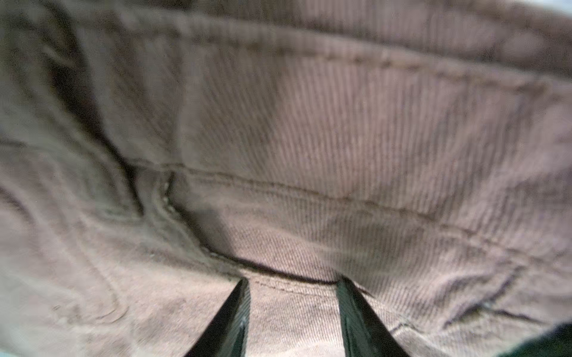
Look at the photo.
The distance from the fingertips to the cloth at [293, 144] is 7 cm.
